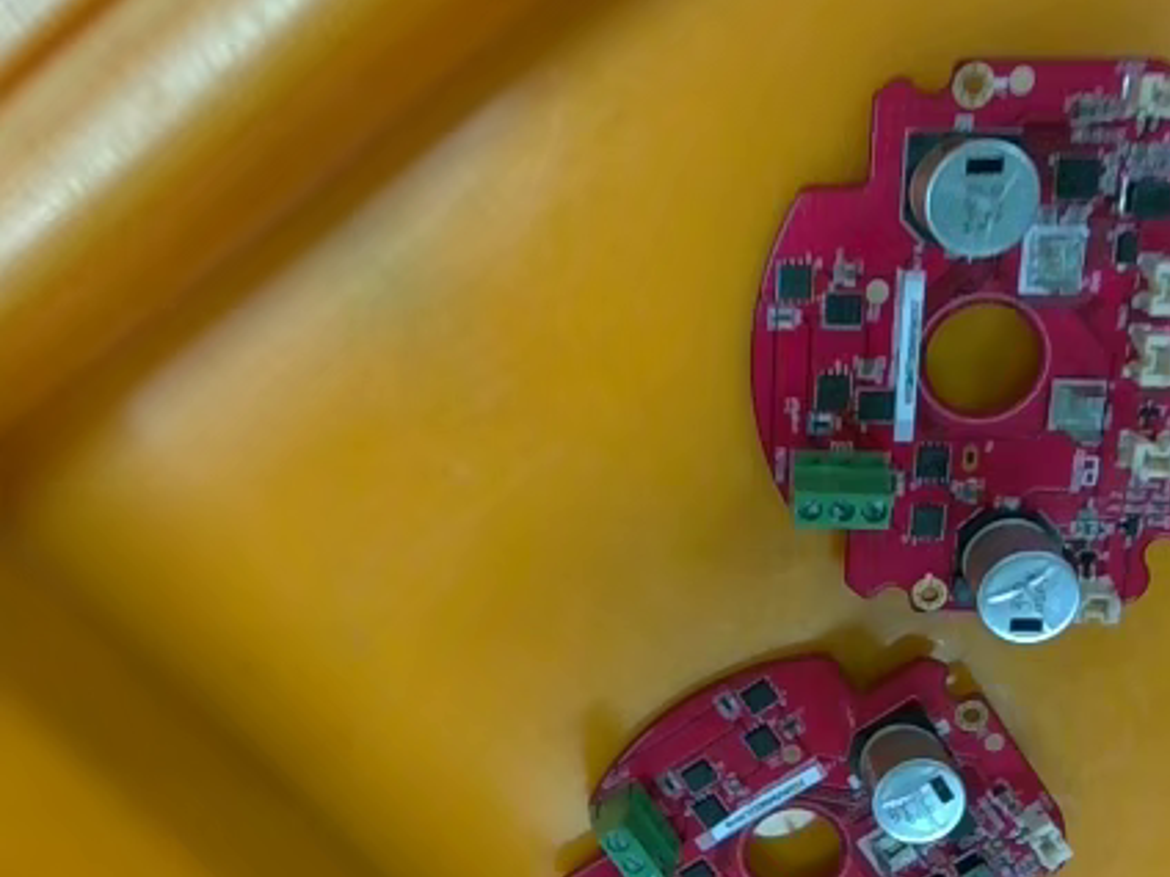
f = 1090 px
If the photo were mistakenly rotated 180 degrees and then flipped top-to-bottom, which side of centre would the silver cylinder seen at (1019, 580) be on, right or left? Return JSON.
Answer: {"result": "left"}
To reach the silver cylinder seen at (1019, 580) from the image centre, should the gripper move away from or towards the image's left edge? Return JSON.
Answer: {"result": "away from"}
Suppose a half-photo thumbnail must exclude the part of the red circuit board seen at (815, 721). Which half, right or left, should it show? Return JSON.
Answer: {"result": "left"}
